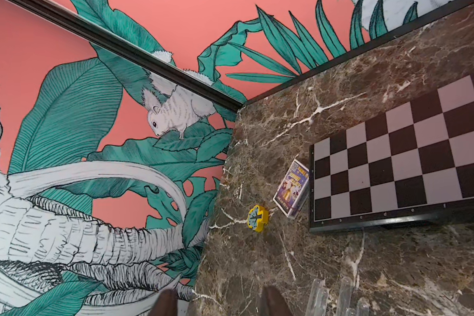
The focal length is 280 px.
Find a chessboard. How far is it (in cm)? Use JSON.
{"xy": [431, 150], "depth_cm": 31.7}
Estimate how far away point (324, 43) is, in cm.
56.6
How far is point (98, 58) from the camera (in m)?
0.770
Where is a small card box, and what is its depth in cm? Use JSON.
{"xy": [292, 189], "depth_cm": 51.4}
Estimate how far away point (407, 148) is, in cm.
34.2
